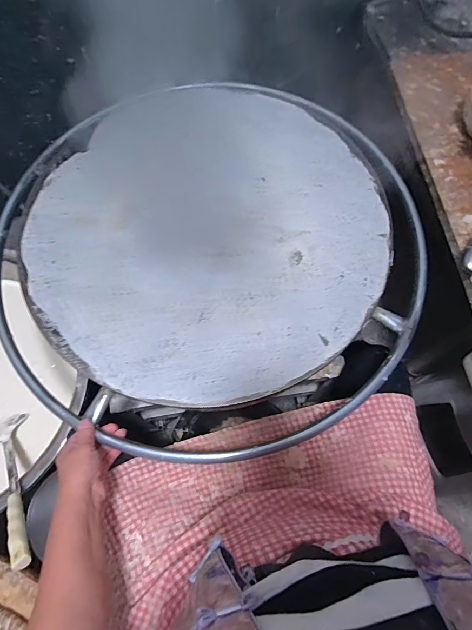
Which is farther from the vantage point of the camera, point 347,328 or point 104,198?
point 104,198

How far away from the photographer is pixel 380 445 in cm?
54.3

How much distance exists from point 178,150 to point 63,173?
0.645ft

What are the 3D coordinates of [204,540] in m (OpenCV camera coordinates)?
(-0.043, 0.302, 0.481)

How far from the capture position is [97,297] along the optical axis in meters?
0.553

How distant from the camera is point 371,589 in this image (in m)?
0.256

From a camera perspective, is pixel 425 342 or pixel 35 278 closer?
pixel 35 278

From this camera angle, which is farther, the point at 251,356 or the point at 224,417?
the point at 224,417

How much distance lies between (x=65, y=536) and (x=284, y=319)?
0.376 m

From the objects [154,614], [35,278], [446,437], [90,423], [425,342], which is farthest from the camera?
[425,342]

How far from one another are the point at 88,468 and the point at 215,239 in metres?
0.369

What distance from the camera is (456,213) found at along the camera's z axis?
0.633 metres

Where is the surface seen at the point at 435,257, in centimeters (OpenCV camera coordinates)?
(50.3, -14.4, 96.9)

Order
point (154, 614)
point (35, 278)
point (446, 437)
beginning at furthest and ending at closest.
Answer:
point (446, 437), point (35, 278), point (154, 614)

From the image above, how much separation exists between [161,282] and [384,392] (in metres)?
0.388

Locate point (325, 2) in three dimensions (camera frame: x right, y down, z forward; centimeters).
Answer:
(19.7, -69.3, 88.3)

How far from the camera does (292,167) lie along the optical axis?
0.642 meters

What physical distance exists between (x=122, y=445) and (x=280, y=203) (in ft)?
1.455

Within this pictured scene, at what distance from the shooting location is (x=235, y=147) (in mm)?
649

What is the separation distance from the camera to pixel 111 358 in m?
0.514

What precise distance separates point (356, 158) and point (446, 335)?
577 mm

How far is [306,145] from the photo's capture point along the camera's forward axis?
0.660 m

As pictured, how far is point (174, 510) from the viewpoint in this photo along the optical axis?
52.3 centimetres
